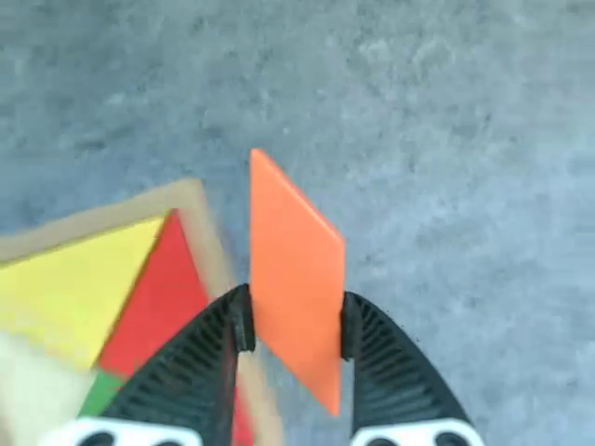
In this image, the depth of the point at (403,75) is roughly 156 millimetres.
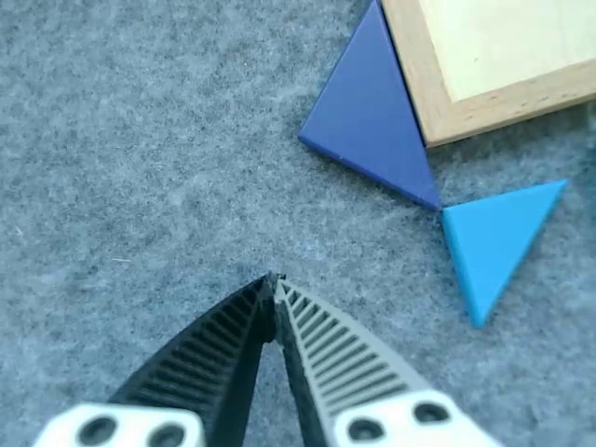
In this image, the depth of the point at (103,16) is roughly 149 millimetres.
